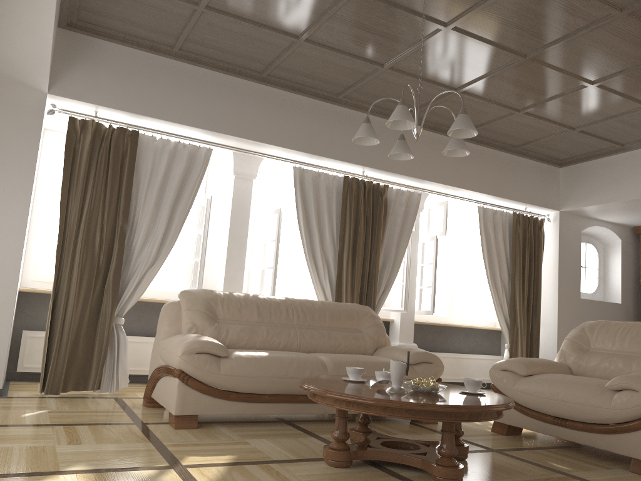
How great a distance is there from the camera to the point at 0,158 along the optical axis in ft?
13.5

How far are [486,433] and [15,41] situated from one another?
4.15 metres

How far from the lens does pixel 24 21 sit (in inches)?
126

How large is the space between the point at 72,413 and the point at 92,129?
223 centimetres

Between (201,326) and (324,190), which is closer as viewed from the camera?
(201,326)

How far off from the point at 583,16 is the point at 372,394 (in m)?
2.94

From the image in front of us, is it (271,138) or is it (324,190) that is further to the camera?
(324,190)

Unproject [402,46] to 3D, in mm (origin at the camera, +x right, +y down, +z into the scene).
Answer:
(648, -1525, 4368)

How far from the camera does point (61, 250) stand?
14.5ft

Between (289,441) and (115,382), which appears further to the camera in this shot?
(115,382)

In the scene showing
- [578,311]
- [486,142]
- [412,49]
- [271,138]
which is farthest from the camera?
[578,311]

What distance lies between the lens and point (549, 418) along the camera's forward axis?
12.2 ft

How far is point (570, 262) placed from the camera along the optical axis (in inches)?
274

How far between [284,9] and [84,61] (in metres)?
1.72

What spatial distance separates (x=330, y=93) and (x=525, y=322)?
354cm

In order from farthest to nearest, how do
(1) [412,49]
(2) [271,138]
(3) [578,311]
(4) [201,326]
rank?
(3) [578,311] > (2) [271,138] > (1) [412,49] > (4) [201,326]

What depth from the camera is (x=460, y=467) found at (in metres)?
2.66

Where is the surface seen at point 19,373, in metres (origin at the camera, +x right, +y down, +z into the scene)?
(-2.62, 1.16, 4.84)

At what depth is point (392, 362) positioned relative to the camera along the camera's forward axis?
288 cm

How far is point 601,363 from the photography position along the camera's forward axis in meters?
3.99

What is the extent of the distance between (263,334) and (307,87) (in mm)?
2410

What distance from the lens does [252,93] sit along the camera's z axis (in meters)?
5.13

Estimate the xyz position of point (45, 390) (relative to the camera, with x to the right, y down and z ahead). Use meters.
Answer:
(-2.08, 1.13, 4.19)
